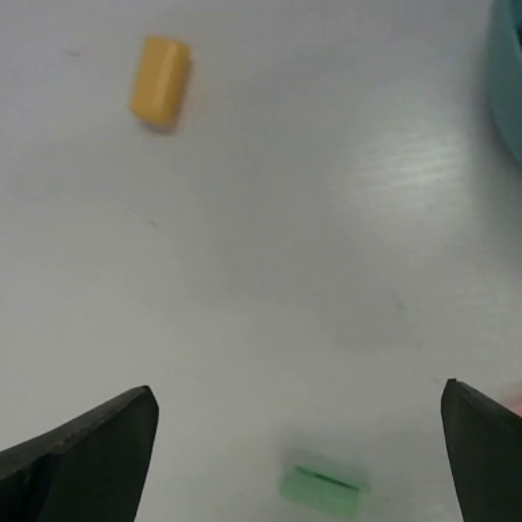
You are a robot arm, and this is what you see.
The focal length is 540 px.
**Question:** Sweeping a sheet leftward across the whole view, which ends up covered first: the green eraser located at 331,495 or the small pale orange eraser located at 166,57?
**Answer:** the green eraser

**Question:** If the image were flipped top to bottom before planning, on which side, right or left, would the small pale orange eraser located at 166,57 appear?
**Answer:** left

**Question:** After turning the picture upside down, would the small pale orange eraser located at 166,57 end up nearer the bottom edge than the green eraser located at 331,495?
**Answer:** yes

